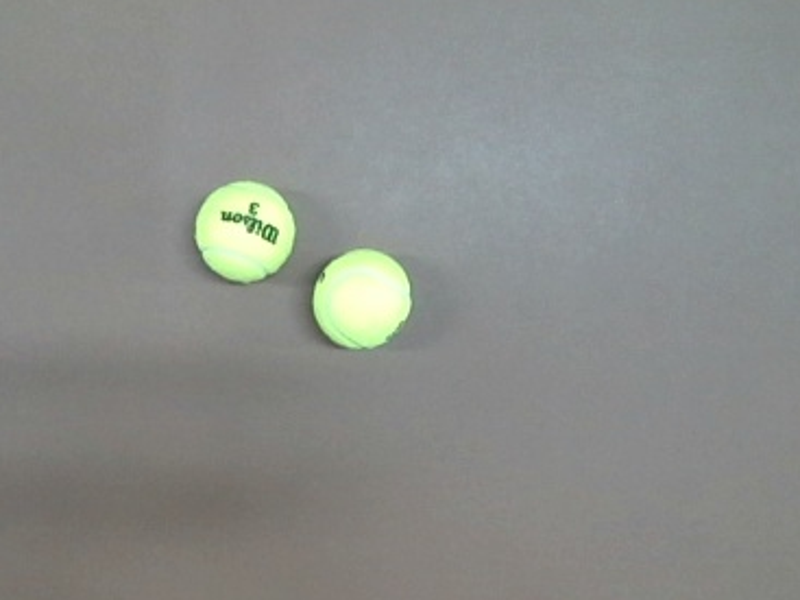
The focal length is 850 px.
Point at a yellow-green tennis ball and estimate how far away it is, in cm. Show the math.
Location: (245, 230)
Endpoints: (246, 182), (246, 282)
Size in the image = 282 − 182 = 100 px
True size ≈ 6.6 cm
Distance from the camera = focal length × true size ÷ size in the image = 850 × 6.6 ÷ 100 = 56.1 cm
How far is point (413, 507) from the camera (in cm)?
64.7
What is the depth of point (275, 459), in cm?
64.6
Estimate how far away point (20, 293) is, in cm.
63.2
